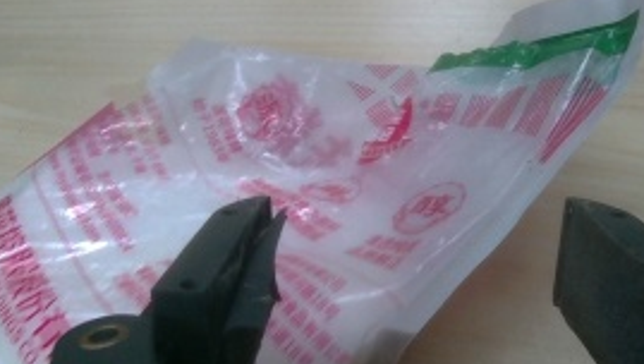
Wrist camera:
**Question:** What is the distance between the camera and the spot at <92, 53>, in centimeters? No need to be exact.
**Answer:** 28 cm

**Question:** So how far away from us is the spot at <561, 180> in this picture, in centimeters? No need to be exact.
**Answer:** 17 cm

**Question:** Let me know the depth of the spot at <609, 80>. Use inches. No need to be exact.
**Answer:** 5 in

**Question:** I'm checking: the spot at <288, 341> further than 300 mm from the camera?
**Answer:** Nope

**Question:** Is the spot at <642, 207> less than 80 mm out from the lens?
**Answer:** Nope

